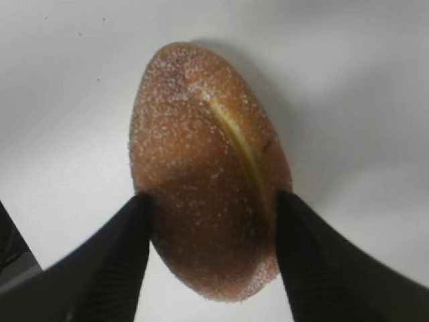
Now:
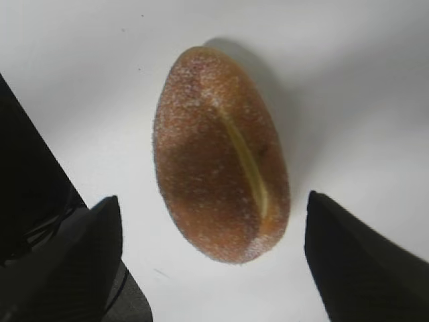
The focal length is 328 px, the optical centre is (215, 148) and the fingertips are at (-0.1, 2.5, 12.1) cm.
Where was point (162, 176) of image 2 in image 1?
[145, 190]
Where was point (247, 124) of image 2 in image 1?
[247, 116]
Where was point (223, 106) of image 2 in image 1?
[216, 98]
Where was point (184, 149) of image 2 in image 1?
[174, 152]
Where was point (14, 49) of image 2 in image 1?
out of view
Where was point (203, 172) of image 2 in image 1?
[198, 179]
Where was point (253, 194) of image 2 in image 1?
[258, 203]
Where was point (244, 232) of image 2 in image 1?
[250, 254]
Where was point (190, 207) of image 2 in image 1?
[184, 227]
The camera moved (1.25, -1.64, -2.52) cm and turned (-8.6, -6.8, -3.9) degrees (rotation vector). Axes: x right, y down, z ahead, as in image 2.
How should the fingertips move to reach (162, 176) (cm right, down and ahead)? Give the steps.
Same point in image 1: (145, 190)
Lens distortion: small
Corrected for the turn = (145, 190) rotated by (8.6, 6.8, 3.9) degrees = (184, 137)
Parallax in y = 137 − 176 = -39 px
Pixels from centre = 137 − 148 = -11 px
Depth = (focal length × move down − pixels from centre × move ahead) / parallax = (328 × (-1.64) − (-11) × (-2.52)) / (-39) = (-537.92 − 27.72) / (-39) = -565.64 / (-39) = 14.5 cm
Right of the camera = (x − centre x) × depth / focal length = (162 − 215) × 14.5 / 328 = -2.3 cm
Down from the camera = (y − centre y) × depth / focal length = (176 − 148) × 14.5 / 328 = 1.2 cm
From the fingertips = (right, down, depth) − fingertips = (-2.3, 1.2, 14.5) − (-0.1, 2.5, 12.1) = (-2.2, -1.3, 2.4) cm
Is that point where the fingertips would close? no
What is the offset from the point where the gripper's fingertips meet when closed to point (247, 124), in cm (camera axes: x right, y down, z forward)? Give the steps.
Same point in image 1: (247, 116)
Lens distortion: small
Corrected for the turn = (247, 116) rotated by (8.6, 6.8, 3.9) degrees = (292, 68)
Parallax in y = 68 − 124 = -56 px
Pixels from centre = 68 − 148 = -80 px
Depth = (focal length × move down − pixels from centre × move ahead) / parallax = (328 × (-1.64) − (-80) × (-2.52)) / (-56) = (-537.92 − 201.6) / (-56) = -739.52 / (-56) = 13.2 cm
Right of the camera = (x − centre x) × depth / focal length = (247 − 215) × 13.2 / 328 = 1.3 cm
Down from the camera = (y − centre y) × depth / focal length = (124 − 148) × 13.2 / 328 = -1.0 cm
From the fingertips = (right, down, depth) − fingertips = (1.3, -1.0, 13.2) − (-0.1, 2.5, 12.1) = (1.4, -3.5, 1.1) cm
Is that point where the fingertips would close? no
